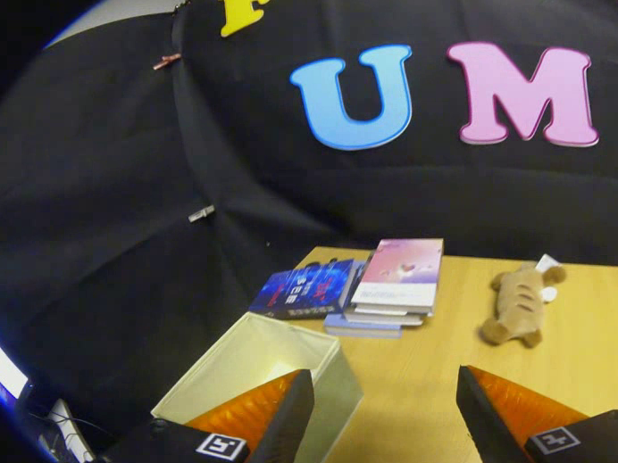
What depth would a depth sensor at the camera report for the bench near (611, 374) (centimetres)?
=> 22.7 cm
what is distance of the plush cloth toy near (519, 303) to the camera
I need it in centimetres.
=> 42.0 cm
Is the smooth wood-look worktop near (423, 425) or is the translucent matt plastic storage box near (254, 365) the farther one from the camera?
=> The translucent matt plastic storage box
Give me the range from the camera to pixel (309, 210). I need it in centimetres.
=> 99.6 cm
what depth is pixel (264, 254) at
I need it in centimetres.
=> 123.3 cm
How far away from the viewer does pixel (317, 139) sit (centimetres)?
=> 83.2 cm
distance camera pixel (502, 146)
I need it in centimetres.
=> 57.1 cm
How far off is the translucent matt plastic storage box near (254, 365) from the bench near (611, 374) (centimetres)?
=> 65.9 cm
